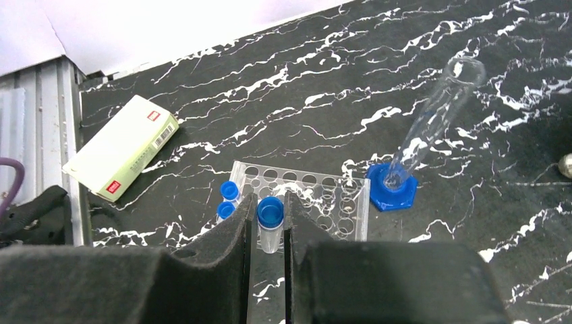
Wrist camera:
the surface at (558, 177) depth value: 29.8 centimeters
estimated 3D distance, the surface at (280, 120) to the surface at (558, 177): 30.0 centimeters
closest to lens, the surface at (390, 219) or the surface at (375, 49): the surface at (390, 219)
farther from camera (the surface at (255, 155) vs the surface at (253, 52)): the surface at (253, 52)
